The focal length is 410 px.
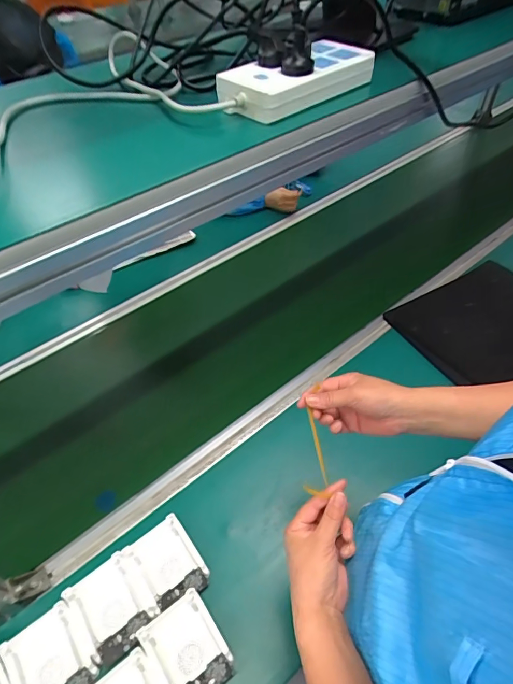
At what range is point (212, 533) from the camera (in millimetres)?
642

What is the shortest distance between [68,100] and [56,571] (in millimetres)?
681

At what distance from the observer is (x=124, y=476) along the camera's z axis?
2.427ft

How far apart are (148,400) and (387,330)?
0.560 meters

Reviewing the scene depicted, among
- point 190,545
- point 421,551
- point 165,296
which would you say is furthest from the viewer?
point 165,296

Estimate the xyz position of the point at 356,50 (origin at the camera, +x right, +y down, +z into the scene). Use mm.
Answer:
(127, -369, 513)

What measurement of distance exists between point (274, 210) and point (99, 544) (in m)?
0.994

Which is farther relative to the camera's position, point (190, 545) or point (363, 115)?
point (190, 545)

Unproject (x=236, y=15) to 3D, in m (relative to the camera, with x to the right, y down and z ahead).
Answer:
(-0.028, -0.443, 0.551)

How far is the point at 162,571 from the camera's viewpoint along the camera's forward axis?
60.0cm

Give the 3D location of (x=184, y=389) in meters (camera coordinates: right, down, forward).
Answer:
(-0.152, 0.100, 0.853)

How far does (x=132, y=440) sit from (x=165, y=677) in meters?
0.378

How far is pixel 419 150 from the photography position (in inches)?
61.09

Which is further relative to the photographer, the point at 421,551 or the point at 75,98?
the point at 75,98

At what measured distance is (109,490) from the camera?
721mm

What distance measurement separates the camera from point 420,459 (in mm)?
718

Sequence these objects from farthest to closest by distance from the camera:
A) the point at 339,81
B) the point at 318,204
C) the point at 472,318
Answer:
the point at 318,204 → the point at 472,318 → the point at 339,81

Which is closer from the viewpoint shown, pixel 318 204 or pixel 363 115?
pixel 363 115

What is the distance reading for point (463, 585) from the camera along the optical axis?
9.21 inches

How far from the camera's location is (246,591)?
1.985 ft

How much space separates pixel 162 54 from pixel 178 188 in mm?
364

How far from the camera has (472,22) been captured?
2.463 ft

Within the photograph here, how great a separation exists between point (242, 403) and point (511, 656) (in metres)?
0.675
